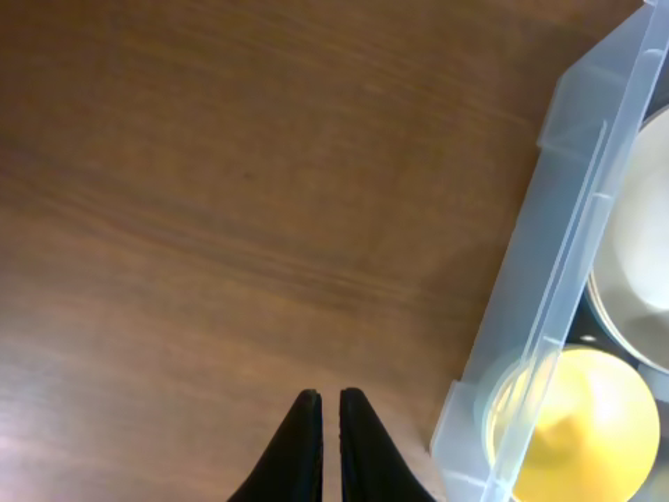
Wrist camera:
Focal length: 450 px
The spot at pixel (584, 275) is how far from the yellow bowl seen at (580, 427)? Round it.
17 cm.

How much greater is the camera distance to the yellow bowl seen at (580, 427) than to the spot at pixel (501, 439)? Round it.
9 cm.

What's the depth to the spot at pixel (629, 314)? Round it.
35 cm.

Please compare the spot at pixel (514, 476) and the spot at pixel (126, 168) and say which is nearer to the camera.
The spot at pixel (514, 476).

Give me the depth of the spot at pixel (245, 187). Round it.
36 cm.

